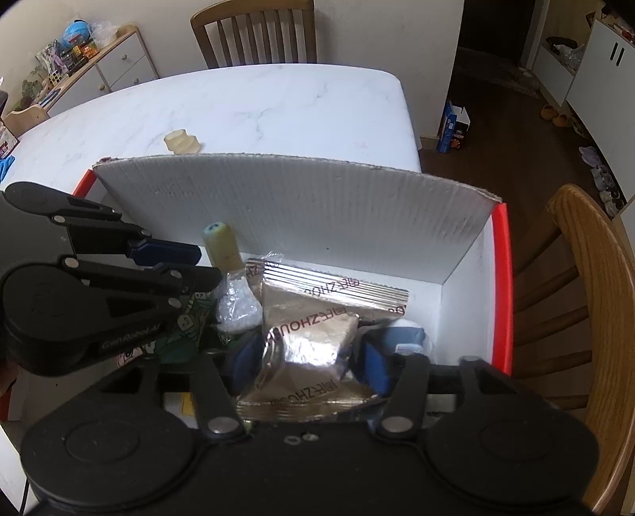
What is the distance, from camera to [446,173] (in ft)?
4.01

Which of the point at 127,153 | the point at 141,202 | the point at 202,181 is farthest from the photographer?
the point at 127,153

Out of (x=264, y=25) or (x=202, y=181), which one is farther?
(x=264, y=25)

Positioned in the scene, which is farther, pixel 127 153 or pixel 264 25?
pixel 264 25

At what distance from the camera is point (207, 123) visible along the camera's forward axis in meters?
0.34

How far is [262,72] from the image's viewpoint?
0.39 meters

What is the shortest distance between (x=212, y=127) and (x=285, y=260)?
0.23 meters

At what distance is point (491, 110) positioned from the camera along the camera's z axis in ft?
4.73

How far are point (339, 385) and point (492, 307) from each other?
0.251 ft

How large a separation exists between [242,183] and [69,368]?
0.446ft

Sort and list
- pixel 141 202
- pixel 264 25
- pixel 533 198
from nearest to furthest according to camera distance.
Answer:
pixel 141 202 → pixel 264 25 → pixel 533 198

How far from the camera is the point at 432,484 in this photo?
1.52 inches

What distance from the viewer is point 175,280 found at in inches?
5.89

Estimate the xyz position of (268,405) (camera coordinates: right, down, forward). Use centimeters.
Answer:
(-2.0, 6.2, 12.6)

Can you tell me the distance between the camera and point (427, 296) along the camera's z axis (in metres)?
0.22

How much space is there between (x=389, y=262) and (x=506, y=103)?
2.19m

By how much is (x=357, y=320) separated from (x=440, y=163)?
1376mm

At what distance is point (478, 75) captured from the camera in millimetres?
1611

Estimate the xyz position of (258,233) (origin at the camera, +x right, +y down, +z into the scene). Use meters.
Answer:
(-0.039, -0.028, 0.216)

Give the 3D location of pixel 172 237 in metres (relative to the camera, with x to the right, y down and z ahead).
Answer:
(-0.128, -0.031, 0.251)

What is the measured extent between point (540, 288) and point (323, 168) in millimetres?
386

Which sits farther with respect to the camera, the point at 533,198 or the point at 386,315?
the point at 533,198

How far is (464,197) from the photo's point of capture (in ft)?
0.44
